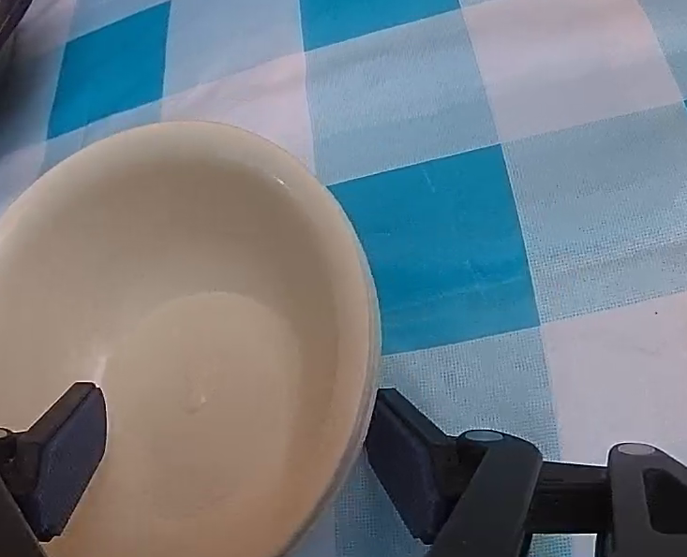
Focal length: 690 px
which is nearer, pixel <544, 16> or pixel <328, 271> Pixel <328, 271>
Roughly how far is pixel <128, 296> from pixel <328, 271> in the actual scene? 62 millimeters
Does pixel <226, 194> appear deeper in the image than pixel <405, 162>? No
